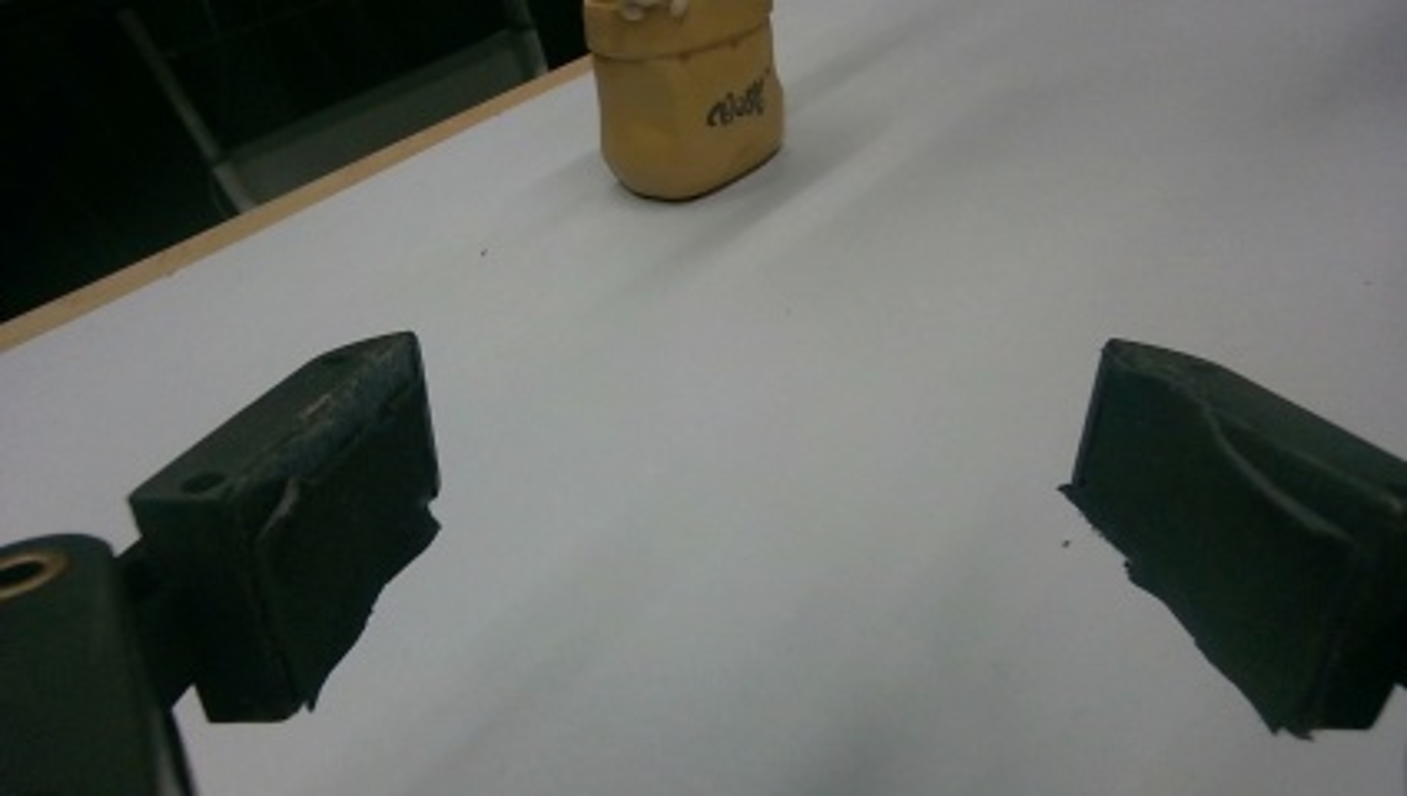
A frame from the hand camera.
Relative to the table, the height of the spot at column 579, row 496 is 0 cm.
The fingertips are 6 cm off the table.
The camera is 14 cm above the table.
